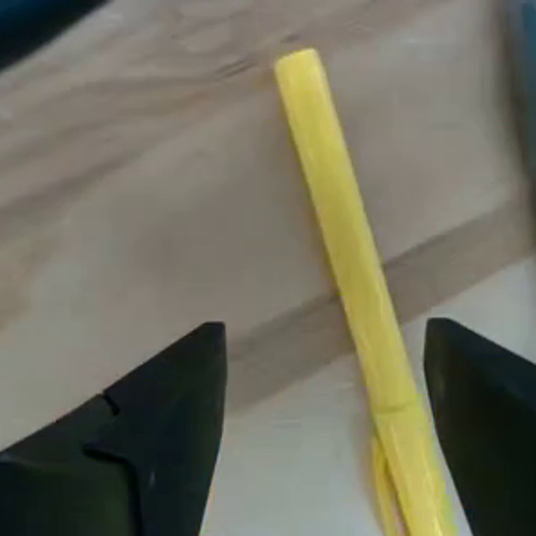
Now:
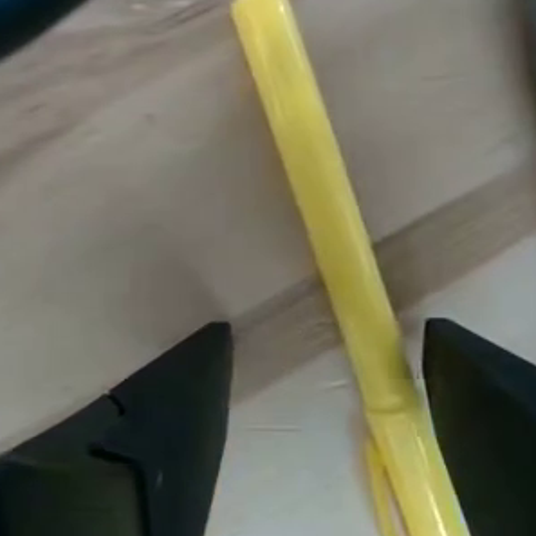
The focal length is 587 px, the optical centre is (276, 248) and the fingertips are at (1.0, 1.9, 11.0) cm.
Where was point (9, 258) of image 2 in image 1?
[74, 267]
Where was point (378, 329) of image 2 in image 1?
[385, 335]
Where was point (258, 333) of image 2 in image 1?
[276, 340]
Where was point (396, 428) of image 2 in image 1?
[399, 427]
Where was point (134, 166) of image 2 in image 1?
[183, 193]
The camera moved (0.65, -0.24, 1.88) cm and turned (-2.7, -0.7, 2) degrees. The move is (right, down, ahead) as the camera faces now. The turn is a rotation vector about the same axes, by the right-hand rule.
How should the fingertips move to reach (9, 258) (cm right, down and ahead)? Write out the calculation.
Match in image 1: (74, 267)
Lens distortion: small
Corrected for the turn = (74, 267) rotated by (2.7, 0.7, -2) degrees = (82, 246)
Shift in x = 82 - 9 = 73 px
Pixels from centre = 82 - 276 = -194 px
Depth = (focal length × move right - pixels from centre × move ahead) / shift = (587 × 0.65 - (-194) × 1.88) / 73 = (381.55 - (-364.72)) / 73 = 746.27 / 73 = 10.2 cm
Right of the camera = (x - centre x) × depth / focal length = (9 - 276) × 10.2 / 587 = -4.6 cm
Down from the camera = (y - centre y) × depth / focal length = (258 - 248) × 10.2 / 587 = 0.2 cm
Offset = (right, down, depth) - fingertips = (-4.6, 0.2, 10.2) - (1.0, 1.9, 11.0) = (-5.6, -1.7, -0.8) cm
Between the fingers? no
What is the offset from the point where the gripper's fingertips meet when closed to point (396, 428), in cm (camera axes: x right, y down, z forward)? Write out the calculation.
Match in image 1: (399, 427)
Lens distortion: small
Corrected for the turn = (399, 427) rotated by (2.7, 0.7, -2) degrees = (411, 393)
Shift in y = 393 - 428 = -35 px
Pixels from centre = 393 - 248 = 145 px
Depth = (focal length × move down - pixels from centre × move ahead) / shift = (587 × (-0.24) - 145 × 1.88) / (-35) = (-140.88 - 272.6) / (-35) = -413.48 / (-35) = 11.8 cm
Right of the camera = (x - centre x) × depth / focal length = (396 - 276) × 11.8 / 587 = 2.4 cm
Down from the camera = (y - centre y) × depth / focal length = (428 - 248) × 11.8 / 587 = 3.6 cm
Offset = (right, down, depth) - fingertips = (2.4, 3.6, 11.8) - (1.0, 1.9, 11.0) = (1.4, 1.7, 0.8) cm
Between the fingers? no
